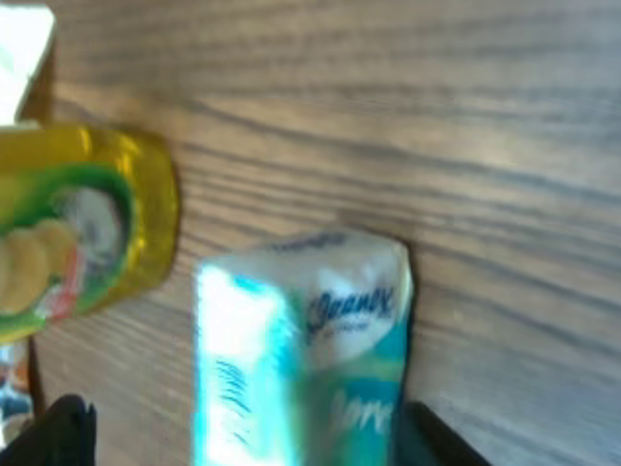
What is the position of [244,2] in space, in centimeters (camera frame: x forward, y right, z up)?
(17.8, -1.9, 6.6)

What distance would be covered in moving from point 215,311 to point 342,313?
0.090 ft

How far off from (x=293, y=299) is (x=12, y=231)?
82mm

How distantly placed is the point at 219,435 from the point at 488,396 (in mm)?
67

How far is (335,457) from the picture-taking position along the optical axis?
0.143 m

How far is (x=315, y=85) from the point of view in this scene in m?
0.171

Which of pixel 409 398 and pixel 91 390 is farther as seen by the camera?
pixel 91 390

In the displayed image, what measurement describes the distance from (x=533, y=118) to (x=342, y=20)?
5.4cm

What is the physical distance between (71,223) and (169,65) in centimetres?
6.1

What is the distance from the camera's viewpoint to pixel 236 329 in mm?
128

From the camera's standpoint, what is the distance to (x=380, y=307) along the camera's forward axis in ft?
0.488

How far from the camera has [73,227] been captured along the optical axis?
17.5 centimetres

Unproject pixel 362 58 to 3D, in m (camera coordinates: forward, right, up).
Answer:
(0.161, 0.013, 0.045)

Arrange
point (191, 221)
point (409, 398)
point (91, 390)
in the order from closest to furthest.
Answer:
point (409, 398), point (191, 221), point (91, 390)

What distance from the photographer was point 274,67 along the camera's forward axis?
0.177 m

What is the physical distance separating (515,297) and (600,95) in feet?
0.159

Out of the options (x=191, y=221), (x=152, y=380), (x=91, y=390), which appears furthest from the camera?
(x=91, y=390)

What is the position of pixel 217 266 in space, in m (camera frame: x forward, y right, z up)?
(0.131, -0.019, -0.007)

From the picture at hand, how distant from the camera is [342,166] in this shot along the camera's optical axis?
17.1 cm

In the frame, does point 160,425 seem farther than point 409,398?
Yes

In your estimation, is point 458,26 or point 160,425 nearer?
point 458,26

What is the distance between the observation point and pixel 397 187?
6.42 inches

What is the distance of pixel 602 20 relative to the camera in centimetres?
13.1
